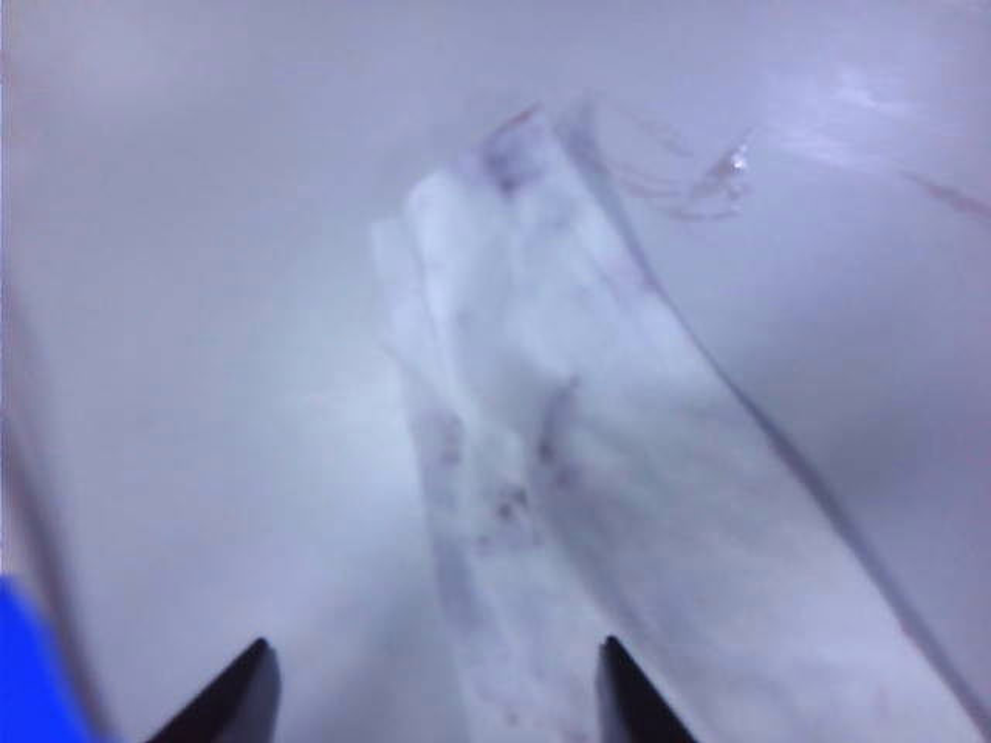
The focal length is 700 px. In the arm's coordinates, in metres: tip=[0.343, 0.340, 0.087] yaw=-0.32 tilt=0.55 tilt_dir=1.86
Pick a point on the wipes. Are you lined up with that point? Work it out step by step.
Wipes: at (575, 466)
Spot straight below the gripper: (564, 511)
Error right in the picture ≈ 0.003 m
Error up in the picture ≈ 0.010 m
Picture right, in the arm's axes = (cos(yaw), sin(yaw)) = (cos(-0.32), sin(-0.32)) = (0.949, -0.315)
Picture up, in the arm's axes = (-sin(yaw), cos(yaw)) = (0.315, 0.949)
Move = error right * picture right + error up * picture up = 0.003 * (0.949, -0.315) + 0.010 * (0.315, 0.949) = (0.006, 0.009) m
New position = tip + move = (0.343, 0.340) + (0.006, 0.009) = (0.349, 0.349) m
Distance to move = sqrt(0.006^2 + 0.009^2) = 0.011 m
Lined up (within 0.02 m)? 0.011 < 0.02, so yes
